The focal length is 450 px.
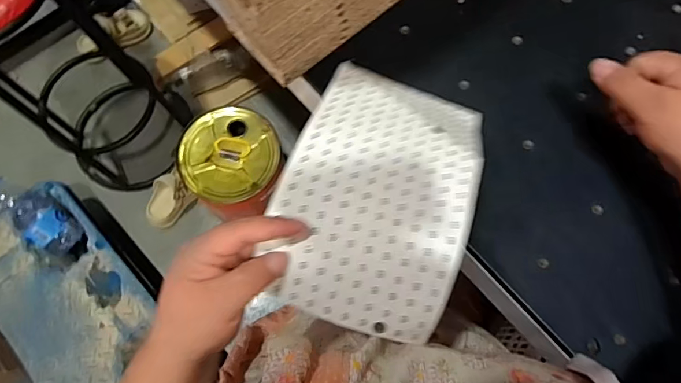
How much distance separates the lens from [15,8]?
29.69 inches

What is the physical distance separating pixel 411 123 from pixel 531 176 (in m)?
0.131

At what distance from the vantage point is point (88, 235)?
116.1 cm

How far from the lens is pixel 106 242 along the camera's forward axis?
116.2 centimetres

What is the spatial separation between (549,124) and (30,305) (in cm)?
121.0

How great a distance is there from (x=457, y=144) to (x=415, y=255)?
10.4cm

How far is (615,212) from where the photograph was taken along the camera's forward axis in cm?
39.9

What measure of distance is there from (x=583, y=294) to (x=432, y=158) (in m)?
0.183

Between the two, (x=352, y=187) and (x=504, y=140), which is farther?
(x=504, y=140)

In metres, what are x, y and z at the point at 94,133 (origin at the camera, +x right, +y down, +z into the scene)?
(-0.786, -0.184, 1.433)

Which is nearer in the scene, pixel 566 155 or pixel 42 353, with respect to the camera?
pixel 566 155

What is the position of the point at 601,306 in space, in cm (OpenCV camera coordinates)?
(22.2, 9.8, 38.1)

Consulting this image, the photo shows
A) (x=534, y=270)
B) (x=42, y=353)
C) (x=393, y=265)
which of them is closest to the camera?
(x=393, y=265)

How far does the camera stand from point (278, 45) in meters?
0.379

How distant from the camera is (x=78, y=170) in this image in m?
1.332

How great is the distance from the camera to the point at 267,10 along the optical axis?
0.339 m

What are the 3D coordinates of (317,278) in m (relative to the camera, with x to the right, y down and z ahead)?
(-0.016, 0.060, 0.311)

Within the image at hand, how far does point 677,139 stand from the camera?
31.7cm

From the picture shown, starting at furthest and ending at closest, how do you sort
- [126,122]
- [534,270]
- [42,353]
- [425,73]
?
[126,122], [42,353], [425,73], [534,270]

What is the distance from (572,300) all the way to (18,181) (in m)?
1.430

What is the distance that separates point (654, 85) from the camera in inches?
12.89

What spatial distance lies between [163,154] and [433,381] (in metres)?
1.305

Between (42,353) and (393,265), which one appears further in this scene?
(42,353)
